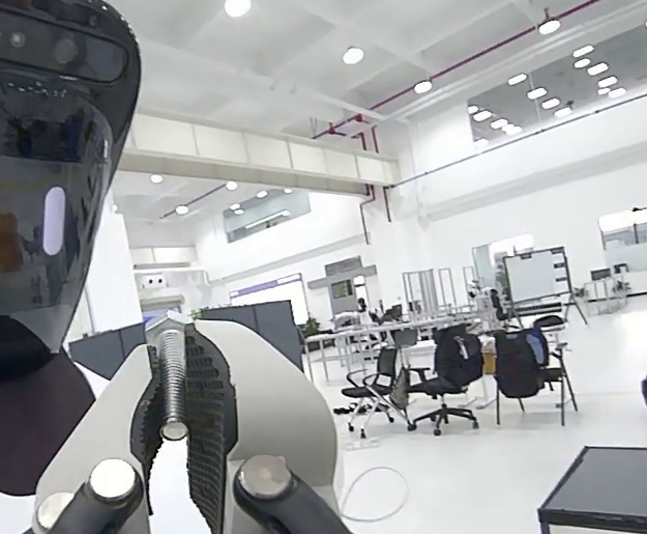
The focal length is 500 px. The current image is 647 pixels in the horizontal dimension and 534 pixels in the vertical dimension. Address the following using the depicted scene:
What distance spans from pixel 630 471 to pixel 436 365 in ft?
11.187

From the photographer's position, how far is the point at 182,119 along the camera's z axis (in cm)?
609.6

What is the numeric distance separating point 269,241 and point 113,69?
6.842m

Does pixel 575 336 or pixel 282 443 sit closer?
pixel 282 443

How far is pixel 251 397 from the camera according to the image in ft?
0.325

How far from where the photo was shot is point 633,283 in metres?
6.466

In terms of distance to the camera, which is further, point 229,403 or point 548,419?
point 548,419

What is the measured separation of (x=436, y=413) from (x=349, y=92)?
465.6 cm

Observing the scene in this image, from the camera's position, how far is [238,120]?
22.577 feet

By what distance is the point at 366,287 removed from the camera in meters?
7.285

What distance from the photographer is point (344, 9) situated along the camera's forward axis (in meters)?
5.483

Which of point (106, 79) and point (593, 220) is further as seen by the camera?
point (593, 220)

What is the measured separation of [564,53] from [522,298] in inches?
130.93

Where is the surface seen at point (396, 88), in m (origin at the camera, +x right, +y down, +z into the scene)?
(0.934, -2.437, 7.642)

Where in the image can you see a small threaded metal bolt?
(170, 388)

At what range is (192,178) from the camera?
630.2cm

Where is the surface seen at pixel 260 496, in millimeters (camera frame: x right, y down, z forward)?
(-11, 38, 78)

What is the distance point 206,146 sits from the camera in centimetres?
616.5
